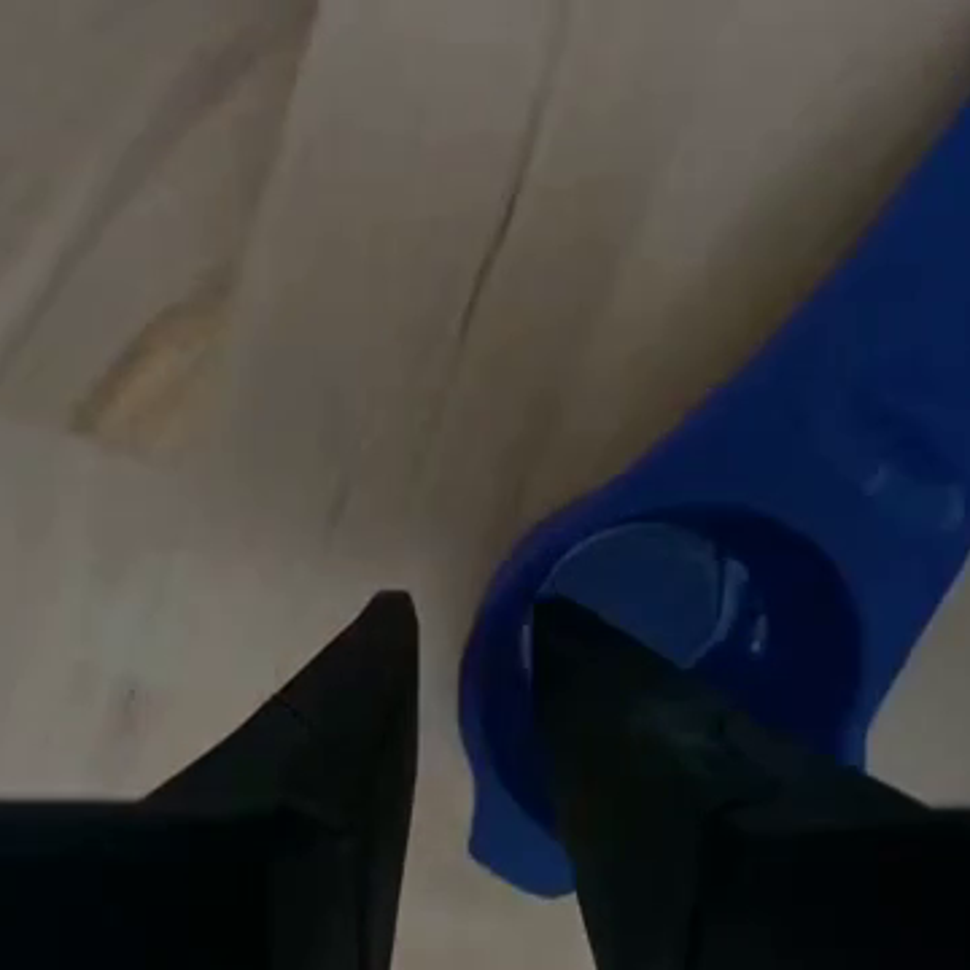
> how far is the dark blue measuring cup at pixel (836,513) off the gripper centerline, left or right? [millimetres] Roughly is fine.
For the fingers to line up with the dark blue measuring cup at pixel (836,513), the hand should shift 43 mm right.
> Before grasping, in my camera's picture, do I need to go up or down to point straight at the dark blue measuring cup at pixel (836,513)?
In the wrist camera image, pointing straight at the dark blue measuring cup at pixel (836,513) requires the gripper to move up.
> What distance separates the dark blue measuring cup at pixel (836,513) from the camera? [millimetres] Roughly is fine.
Along the camera's viewing axis, the dark blue measuring cup at pixel (836,513) is 108 mm out.
